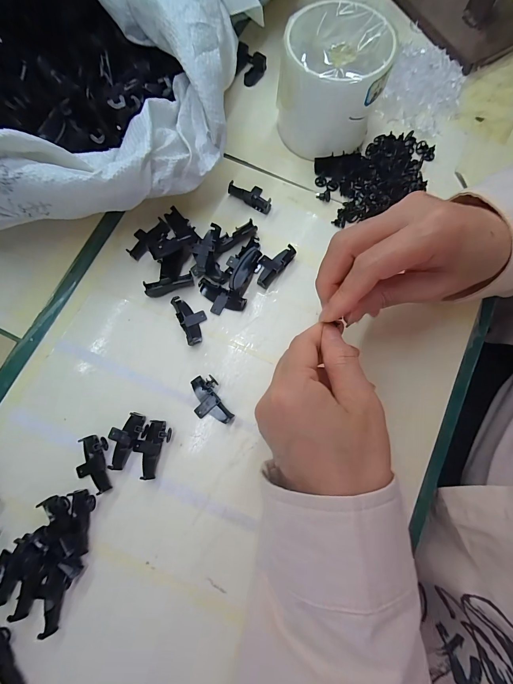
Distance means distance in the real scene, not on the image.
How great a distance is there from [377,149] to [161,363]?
281 millimetres

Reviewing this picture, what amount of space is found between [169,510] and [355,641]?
139 millimetres

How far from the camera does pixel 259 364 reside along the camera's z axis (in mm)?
241

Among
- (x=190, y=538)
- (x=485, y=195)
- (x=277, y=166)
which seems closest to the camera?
(x=485, y=195)

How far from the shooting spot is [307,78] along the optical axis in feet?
0.724

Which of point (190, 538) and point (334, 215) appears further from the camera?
point (334, 215)

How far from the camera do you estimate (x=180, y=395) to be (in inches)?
9.22

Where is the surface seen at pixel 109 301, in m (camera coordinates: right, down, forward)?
(-0.127, -0.035, 0.253)

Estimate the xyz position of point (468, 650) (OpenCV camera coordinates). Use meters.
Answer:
(0.132, 0.193, 0.184)

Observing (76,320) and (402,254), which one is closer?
(402,254)

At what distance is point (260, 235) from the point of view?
0.267 meters

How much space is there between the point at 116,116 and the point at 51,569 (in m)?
0.324

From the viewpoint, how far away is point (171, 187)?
22.5 centimetres

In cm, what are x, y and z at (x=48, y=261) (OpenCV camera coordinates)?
(-18.3, -7.1, 26.0)

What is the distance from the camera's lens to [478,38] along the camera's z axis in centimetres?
30.8

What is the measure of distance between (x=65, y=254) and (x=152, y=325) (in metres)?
0.105

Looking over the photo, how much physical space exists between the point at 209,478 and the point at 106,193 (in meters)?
0.217

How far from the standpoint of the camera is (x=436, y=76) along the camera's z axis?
0.297 meters

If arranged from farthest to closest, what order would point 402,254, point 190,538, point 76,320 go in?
1. point 76,320
2. point 190,538
3. point 402,254

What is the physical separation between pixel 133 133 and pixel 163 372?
0.179m

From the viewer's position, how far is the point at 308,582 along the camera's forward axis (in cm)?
14.6

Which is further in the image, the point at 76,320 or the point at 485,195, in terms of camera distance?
the point at 76,320

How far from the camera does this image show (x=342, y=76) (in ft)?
0.713
